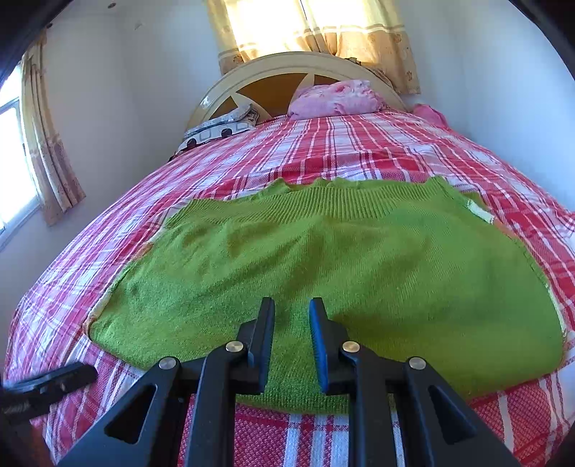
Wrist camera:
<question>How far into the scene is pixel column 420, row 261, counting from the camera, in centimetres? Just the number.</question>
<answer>14.0</answer>
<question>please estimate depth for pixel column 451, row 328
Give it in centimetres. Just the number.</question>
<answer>9.8</answer>
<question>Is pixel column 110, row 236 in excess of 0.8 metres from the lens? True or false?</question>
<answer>false</answer>
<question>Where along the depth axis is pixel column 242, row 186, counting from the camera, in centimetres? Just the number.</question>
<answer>39.2</answer>
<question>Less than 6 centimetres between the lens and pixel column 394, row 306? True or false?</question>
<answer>false</answer>
